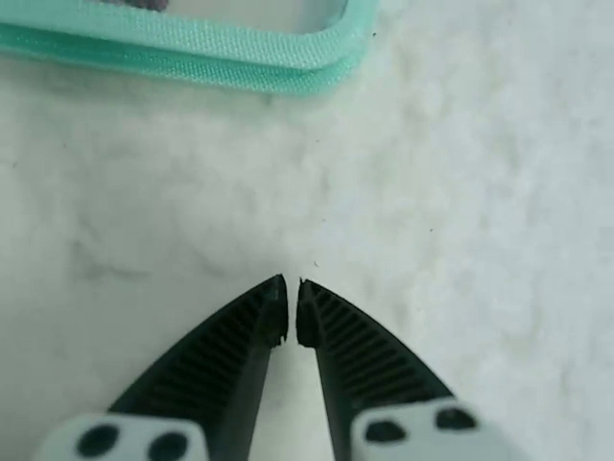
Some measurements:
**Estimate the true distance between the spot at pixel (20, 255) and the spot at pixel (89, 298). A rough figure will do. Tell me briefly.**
Around 3 cm.

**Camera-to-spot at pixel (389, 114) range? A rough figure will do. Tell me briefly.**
About 17 cm from the camera.

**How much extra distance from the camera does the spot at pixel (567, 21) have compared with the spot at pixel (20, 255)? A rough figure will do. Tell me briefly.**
The gap is 3 cm.

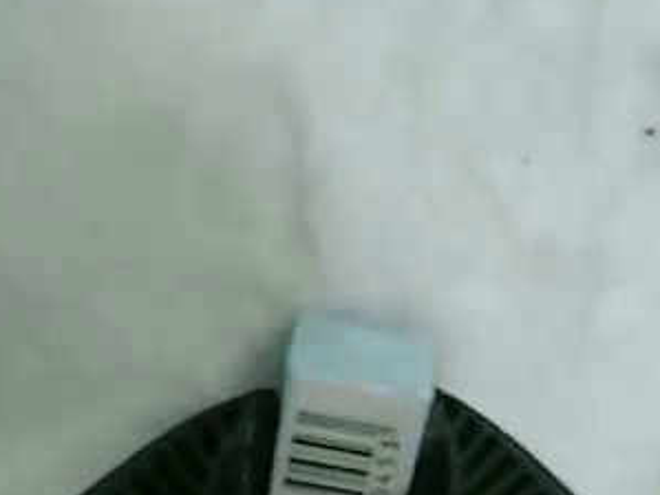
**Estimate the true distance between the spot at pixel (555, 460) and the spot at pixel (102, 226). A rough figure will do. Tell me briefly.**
Around 8 cm.

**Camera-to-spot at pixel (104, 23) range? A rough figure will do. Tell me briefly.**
About 13 cm from the camera.

